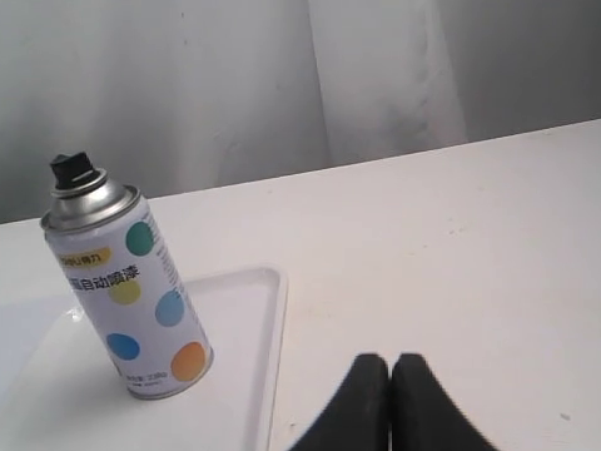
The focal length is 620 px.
Input: Guess the length of the can. I need it in centimetres. Answer in a sentence.
Output: It comes to about 16.7 centimetres.
